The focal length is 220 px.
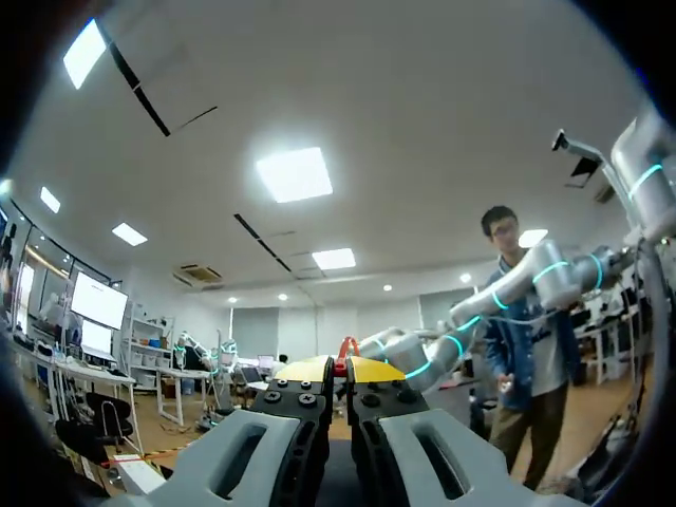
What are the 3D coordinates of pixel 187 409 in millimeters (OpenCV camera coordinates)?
(-2611, 2477, 2440)

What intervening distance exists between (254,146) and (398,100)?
118.7cm

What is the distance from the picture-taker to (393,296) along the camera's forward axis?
5370 mm

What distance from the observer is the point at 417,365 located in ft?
1.628

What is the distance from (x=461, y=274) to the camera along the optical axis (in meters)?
4.295

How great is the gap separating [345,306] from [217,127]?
15.925ft

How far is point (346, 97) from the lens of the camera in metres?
1.244

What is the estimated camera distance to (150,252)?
9.377ft

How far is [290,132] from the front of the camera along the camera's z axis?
4.912 feet

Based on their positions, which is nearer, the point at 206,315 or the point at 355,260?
the point at 355,260

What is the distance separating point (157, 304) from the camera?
3.592 meters

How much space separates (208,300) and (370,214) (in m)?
4.963

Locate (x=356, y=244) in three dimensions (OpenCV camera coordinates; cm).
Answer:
(18.9, -24.6, 318.2)

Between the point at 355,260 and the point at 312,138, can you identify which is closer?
the point at 312,138

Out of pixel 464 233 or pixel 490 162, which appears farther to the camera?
pixel 464 233

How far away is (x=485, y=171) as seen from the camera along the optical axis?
72.85 inches

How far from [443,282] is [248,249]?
4.031 meters
